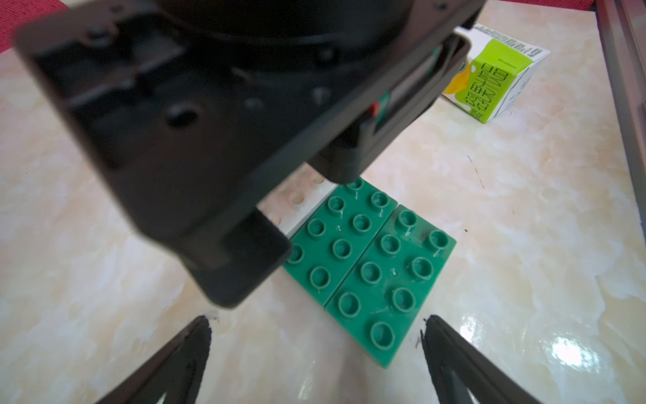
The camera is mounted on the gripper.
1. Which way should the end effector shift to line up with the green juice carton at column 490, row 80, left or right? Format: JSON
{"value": "right"}
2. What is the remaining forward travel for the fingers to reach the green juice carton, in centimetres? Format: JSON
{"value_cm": 13.0}
